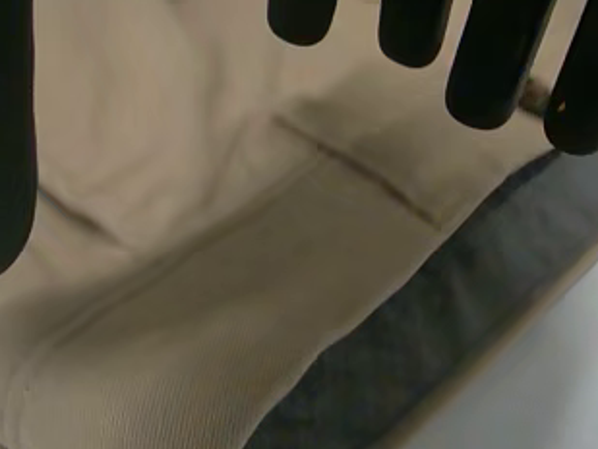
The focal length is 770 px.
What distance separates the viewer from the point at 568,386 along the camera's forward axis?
0.600 feet

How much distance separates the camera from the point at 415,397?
17.2cm

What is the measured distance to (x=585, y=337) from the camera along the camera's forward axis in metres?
0.196

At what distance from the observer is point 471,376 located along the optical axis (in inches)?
7.06

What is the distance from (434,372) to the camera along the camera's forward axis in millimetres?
177

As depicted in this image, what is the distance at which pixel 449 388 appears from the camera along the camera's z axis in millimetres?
176

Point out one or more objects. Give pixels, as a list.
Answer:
- waistband (475, 297)
